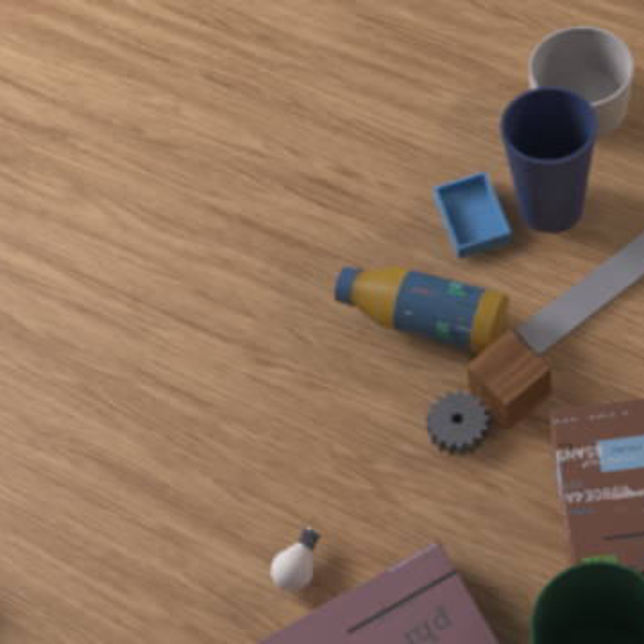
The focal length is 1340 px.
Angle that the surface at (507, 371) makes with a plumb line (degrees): 90
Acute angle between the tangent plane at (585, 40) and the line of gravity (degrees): 2
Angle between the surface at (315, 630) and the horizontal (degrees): 0
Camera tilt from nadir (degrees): 31
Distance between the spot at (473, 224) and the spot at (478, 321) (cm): 12.5
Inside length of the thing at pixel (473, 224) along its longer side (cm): 6.1
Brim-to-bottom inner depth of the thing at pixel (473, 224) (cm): 1.2
